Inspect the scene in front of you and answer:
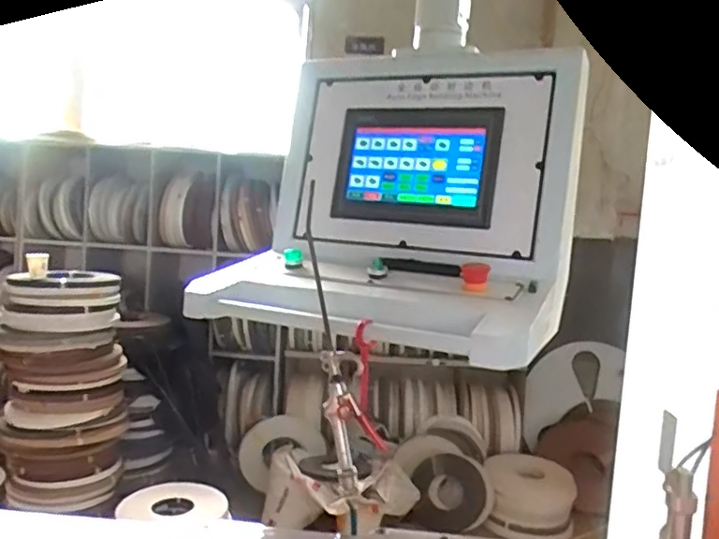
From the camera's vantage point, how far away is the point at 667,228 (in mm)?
1127

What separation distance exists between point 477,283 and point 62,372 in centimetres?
203.4

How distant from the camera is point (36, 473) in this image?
2.350 metres

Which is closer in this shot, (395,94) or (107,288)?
(395,94)

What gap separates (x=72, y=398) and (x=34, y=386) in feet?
0.475

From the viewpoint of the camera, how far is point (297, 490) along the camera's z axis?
245.5 cm

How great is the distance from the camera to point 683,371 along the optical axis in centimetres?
114.1

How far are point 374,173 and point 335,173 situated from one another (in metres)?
0.099

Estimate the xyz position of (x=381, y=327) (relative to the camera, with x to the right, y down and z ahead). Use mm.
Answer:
(27, 72, 750)

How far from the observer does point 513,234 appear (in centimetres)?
92.8

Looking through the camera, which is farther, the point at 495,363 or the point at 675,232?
the point at 675,232

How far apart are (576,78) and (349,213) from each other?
417mm

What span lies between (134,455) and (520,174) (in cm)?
237.6

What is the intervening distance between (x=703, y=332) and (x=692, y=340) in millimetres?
33

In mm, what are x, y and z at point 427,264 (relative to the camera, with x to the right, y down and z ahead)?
(103, -8, 925)

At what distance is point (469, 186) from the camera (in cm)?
97.2

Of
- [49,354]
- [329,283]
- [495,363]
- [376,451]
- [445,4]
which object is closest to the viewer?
[495,363]

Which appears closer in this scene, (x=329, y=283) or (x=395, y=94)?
(x=329, y=283)

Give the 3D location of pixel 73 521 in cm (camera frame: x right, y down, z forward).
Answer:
(-34.7, 30.6, 74.3)

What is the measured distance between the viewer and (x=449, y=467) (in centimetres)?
279.3

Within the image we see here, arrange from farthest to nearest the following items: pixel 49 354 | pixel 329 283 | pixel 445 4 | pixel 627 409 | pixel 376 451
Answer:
pixel 376 451 → pixel 49 354 → pixel 627 409 → pixel 445 4 → pixel 329 283

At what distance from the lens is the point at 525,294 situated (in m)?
0.836

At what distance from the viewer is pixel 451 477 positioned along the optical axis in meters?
2.779
